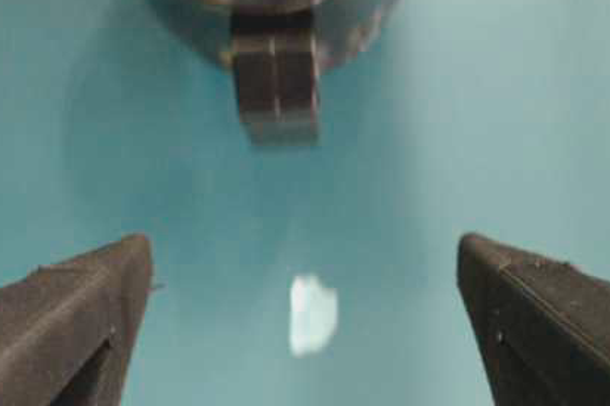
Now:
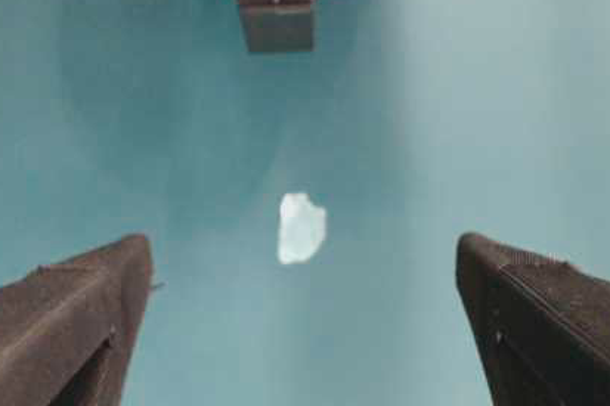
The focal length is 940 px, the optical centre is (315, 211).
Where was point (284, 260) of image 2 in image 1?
[295, 343]
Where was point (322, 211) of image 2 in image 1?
[333, 297]
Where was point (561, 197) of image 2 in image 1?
hidden
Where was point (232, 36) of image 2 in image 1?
[237, 120]
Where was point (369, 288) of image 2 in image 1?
[382, 372]
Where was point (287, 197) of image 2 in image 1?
[297, 280]
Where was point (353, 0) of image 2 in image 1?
[357, 79]
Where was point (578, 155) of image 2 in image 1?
[589, 230]
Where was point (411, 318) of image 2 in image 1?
[425, 401]
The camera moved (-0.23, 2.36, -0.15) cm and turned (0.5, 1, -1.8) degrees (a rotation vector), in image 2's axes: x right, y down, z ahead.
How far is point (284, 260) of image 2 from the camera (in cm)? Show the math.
Match in image 1: (295, 343)
Lens distortion: small
Without the rotation = (295, 343) rotated by (-0.5, -1, 1.8) degrees = (274, 350)
Disparity in y = 350 - 260 = 90 px
Pixels from centre = 350 - 211 = 139 px
Depth = (focal length · move down - pixels from centre · move ahead) / disparity = (940 · 2.36 - 139 · (-0.15)) / 90 = (2218.4 - (-20.85)) / 90 = 2239.25 / 90 = 24.9 cm
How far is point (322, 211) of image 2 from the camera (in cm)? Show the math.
Match in image 1: (333, 297)
Lens distortion: small
Without the rotation = (333, 297) rotated by (-0.5, -1, 1.8) degrees = (314, 306)
Disparity in y = 306 - 211 = 95 px
Pixels from centre = 306 - 211 = 95 px
Depth = (focal length · move down - pixels from centre · move ahead) / disparity = (940 · 2.36 - 95 · (-0.15)) / 95 = (2218.4 - (-14.25)) / 95 = 2232.65 / 95 = 23.5 cm
